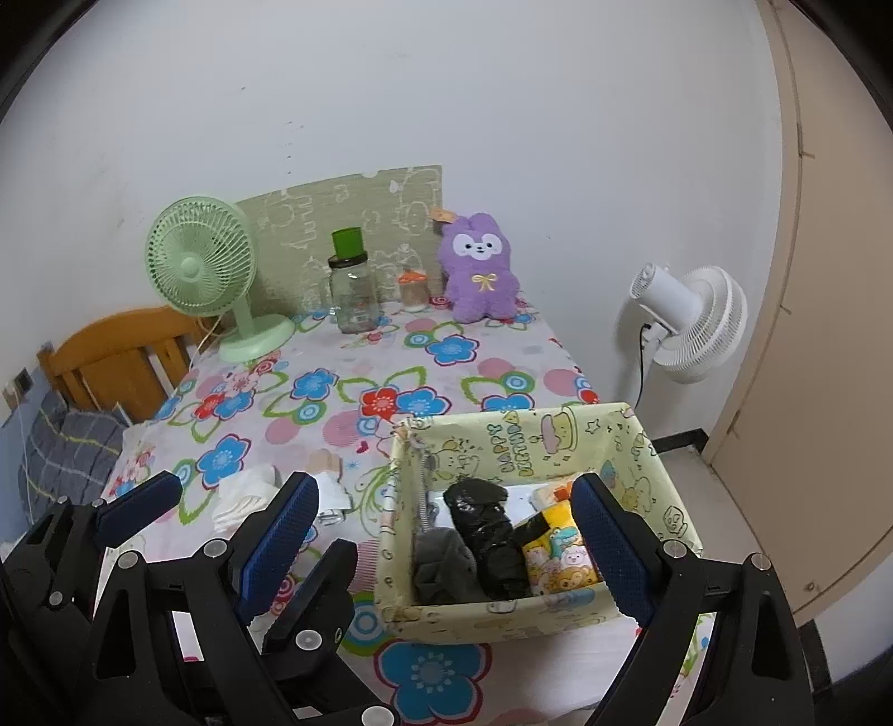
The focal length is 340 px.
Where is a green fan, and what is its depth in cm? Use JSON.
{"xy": [200, 246], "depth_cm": 40.0}
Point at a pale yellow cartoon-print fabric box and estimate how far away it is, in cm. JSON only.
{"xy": [537, 444], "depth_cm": 27.6}
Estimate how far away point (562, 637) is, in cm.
19.7
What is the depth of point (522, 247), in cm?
69.0
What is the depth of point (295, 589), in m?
0.241
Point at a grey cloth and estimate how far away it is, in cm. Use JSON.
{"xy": [445, 571], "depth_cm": 19.7}
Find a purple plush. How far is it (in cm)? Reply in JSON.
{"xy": [481, 286], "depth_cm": 58.6}
